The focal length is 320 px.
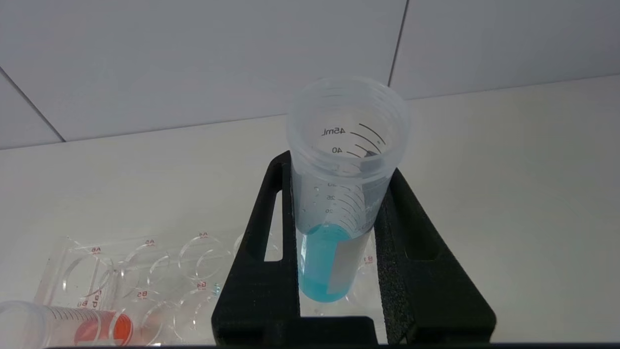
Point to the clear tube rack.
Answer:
(140, 274)

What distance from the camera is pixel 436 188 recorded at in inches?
13.86

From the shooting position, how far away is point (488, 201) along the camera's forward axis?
1.125ft

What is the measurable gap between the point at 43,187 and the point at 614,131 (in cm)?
68.6

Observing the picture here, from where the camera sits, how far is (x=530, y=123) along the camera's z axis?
41.4 centimetres

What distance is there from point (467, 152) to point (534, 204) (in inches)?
3.46

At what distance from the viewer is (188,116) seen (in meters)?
0.39

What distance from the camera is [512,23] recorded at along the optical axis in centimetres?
36.9

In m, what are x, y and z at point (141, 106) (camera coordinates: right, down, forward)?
(-0.196, -0.080, 0.368)

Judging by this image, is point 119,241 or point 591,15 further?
point 591,15

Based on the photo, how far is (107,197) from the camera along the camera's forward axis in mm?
342

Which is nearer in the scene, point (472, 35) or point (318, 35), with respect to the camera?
point (318, 35)

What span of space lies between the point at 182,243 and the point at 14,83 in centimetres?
23.9

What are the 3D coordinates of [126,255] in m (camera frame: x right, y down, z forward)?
(-0.175, 0.077, 0.302)

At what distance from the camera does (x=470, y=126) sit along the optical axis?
1.348 feet

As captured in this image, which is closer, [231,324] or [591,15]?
[231,324]

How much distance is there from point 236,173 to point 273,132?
0.07m

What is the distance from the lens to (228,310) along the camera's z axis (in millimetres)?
67
